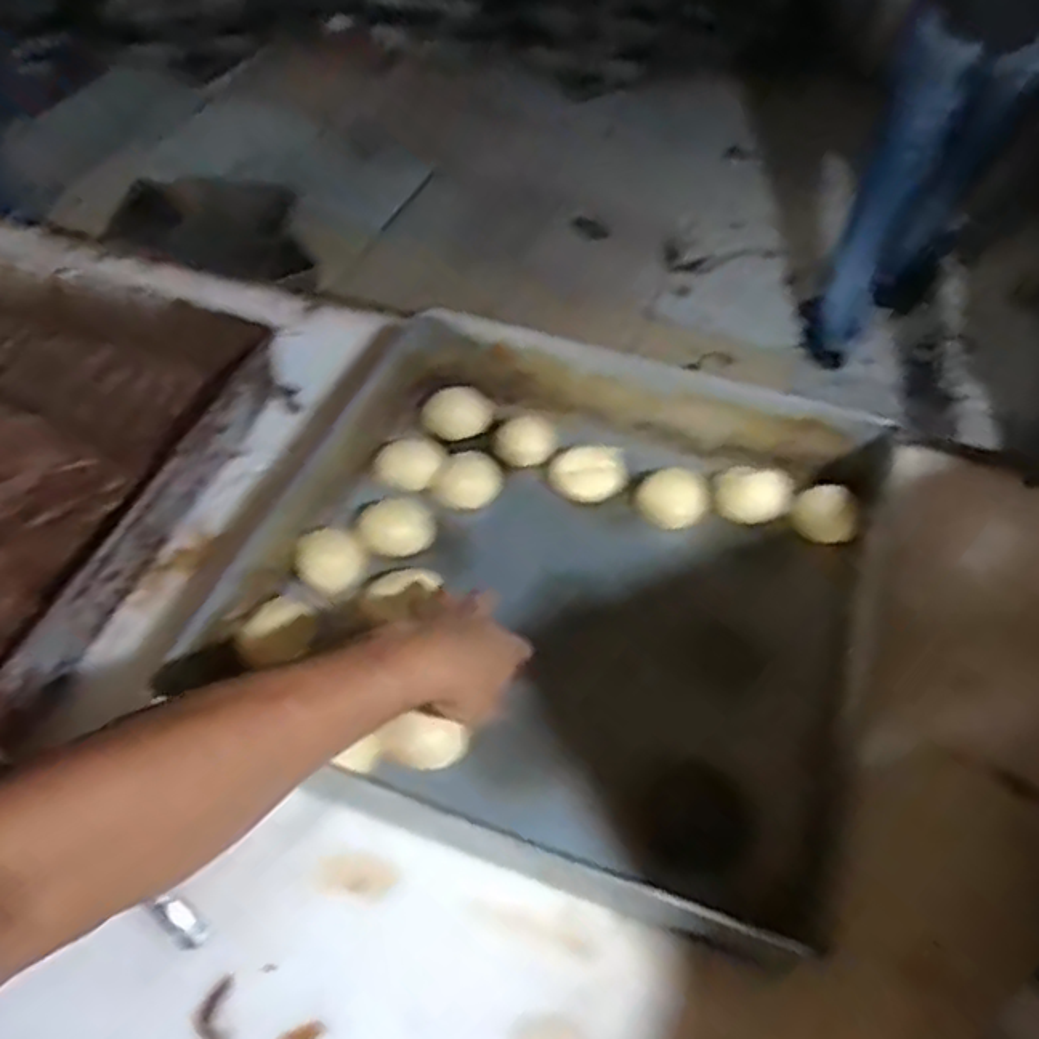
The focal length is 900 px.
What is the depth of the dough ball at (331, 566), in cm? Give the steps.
Endpoints: (293, 561), (368, 561)
True size ≈ 5.7 cm
Apparent size = 368 - 293 = 75 px
Depth = focal length · true size / apparent size = 900 · 5.7 / 75 = 68.4 cm
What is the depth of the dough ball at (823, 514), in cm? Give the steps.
Endpoints: (788, 514), (859, 514)
True size ≈ 5.6 cm
Apparent size = 859 - 788 = 71 px
Depth = focal length · true size / apparent size = 900 · 5.6 / 71 = 71.0 cm
